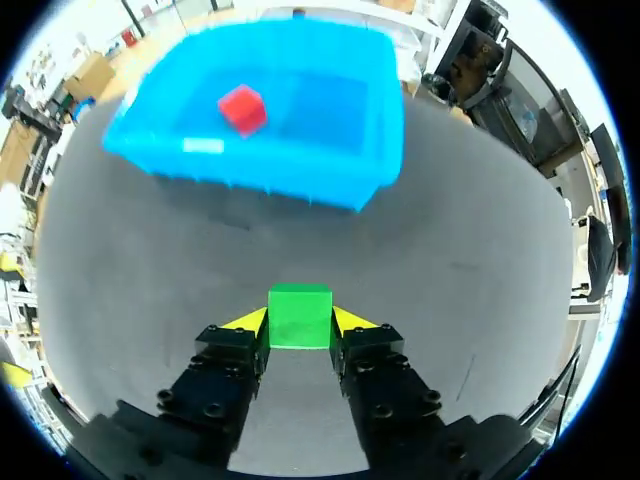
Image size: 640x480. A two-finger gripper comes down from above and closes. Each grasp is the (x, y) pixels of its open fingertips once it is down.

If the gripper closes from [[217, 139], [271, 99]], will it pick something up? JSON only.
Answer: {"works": true}

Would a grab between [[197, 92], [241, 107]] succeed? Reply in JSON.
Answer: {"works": false, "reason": "finger_hits_object"}

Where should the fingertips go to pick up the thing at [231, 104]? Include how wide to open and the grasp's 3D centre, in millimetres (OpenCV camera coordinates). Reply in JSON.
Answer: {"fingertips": [[222, 136], [269, 103]], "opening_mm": 54, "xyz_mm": [-58, -106, 167]}

